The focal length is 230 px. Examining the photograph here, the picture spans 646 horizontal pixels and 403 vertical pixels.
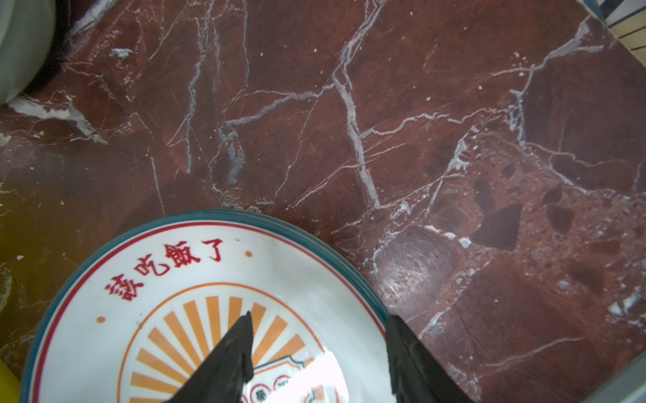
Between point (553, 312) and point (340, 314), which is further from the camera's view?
point (553, 312)

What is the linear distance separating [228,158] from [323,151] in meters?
0.062

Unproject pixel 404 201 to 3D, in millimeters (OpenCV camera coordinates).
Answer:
(53, 2, 139)

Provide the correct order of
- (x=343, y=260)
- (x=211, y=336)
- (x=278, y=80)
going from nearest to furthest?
1. (x=343, y=260)
2. (x=211, y=336)
3. (x=278, y=80)

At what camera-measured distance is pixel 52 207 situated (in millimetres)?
159

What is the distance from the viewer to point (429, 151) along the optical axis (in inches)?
5.44

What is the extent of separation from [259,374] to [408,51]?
196mm

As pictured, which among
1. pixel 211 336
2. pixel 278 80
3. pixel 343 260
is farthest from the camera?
pixel 278 80

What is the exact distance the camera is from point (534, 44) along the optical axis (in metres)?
0.134

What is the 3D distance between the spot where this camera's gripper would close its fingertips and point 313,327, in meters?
0.026

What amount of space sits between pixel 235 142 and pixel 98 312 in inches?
4.48

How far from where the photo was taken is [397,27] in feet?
0.462

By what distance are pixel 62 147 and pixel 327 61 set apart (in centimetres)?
19.2

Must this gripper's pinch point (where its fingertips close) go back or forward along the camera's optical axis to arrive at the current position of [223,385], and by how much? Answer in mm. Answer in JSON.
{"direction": "back", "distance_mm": 27}

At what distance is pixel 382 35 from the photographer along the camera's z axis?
0.141m

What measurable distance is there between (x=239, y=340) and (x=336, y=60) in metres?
0.149

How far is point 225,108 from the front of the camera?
149 mm

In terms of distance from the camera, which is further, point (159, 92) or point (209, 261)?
point (159, 92)

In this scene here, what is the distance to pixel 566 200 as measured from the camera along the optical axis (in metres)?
0.132

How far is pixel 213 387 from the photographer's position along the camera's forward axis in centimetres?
6.2

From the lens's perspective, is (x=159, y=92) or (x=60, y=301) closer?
(x=60, y=301)

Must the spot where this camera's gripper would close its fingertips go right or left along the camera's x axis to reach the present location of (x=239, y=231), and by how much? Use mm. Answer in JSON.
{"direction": "left", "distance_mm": 36}

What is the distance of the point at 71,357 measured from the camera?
4.69 inches

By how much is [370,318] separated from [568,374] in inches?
5.21

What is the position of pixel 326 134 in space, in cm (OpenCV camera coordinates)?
(0.6, -3.7, 14.3)

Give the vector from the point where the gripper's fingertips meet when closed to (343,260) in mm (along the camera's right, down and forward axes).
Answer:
(13, -23, 11)

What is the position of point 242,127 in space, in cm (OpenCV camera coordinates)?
(-4.9, -4.3, 14.8)
